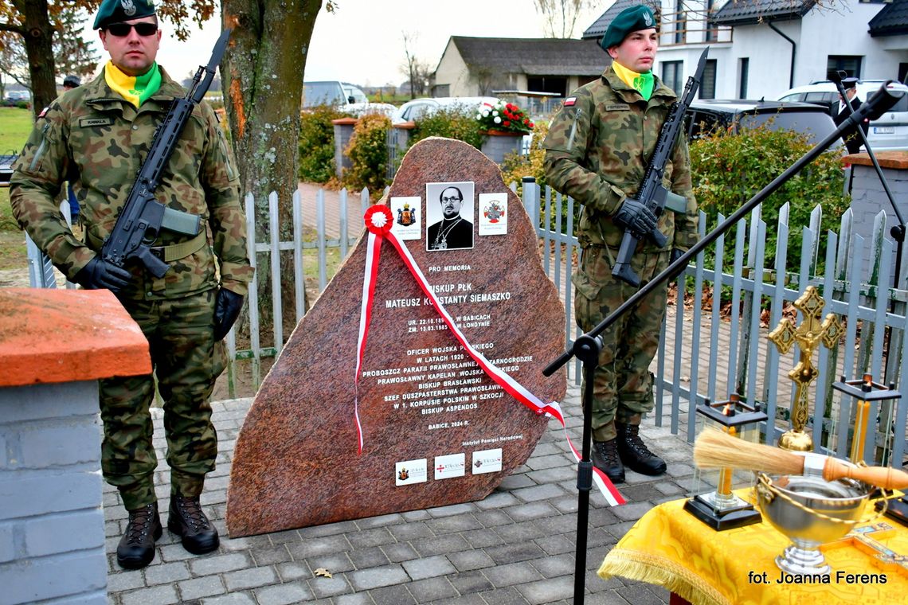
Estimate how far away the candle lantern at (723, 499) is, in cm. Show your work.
Edges: (731, 394), (723, 530)
Real size ≈ 37.9 cm
Apparent size = √((731 - 723)² + (530 - 394)²) = 136 px
Focal length ≈ 910 px
Distance = focal length · real size / apparent size = 910 · 37.9 / 136 = 253.6 cm
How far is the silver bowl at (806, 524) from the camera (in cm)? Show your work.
Edges: (756, 499), (869, 499)
Real size ≈ 26.7 cm
Apparent size = 869 - 756 = 113 px
Distance = focal length · real size / apparent size = 910 · 26.7 / 113 = 215.0 cm
